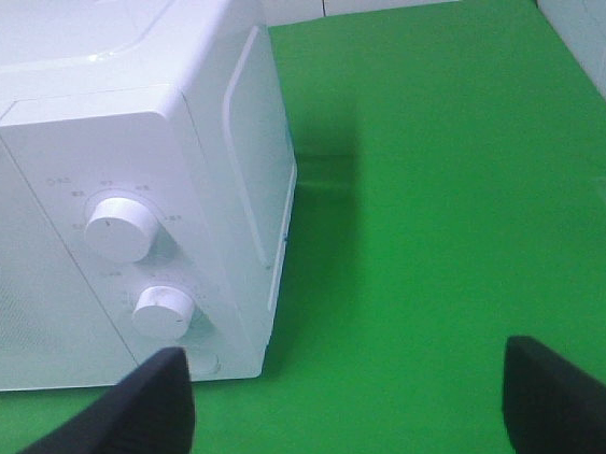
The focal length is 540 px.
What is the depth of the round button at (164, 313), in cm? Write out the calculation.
Real size ≈ 3.5 cm
Endpoints: (137, 304), (190, 322)
Apparent size = √((190 - 137)² + (322 - 304)²) = 56 px
Distance from the camera = focal length × real size / apparent size = 540 × 3.5 / 56 = 33.8 cm
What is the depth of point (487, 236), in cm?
53.0
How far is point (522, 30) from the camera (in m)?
0.877
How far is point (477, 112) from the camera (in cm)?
70.1
